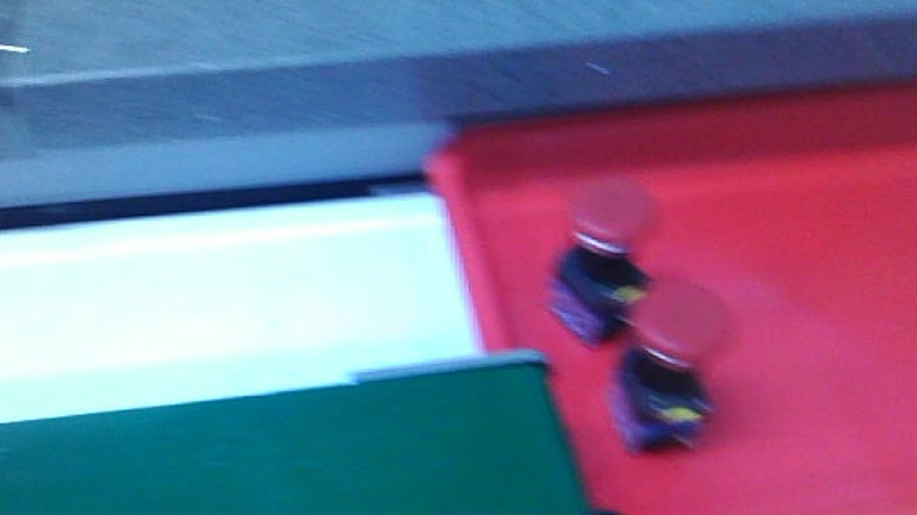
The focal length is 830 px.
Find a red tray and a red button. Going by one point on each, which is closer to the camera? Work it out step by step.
Red tray: pixel (797, 198), depth ≈ 47.1 cm
Red button: pixel (685, 323), depth ≈ 32.6 cm
Depths: 32.6 < 47.1
Closer to the camera: red button
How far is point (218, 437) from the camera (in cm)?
30.8
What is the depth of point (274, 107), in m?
0.415
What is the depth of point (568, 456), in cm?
30.4
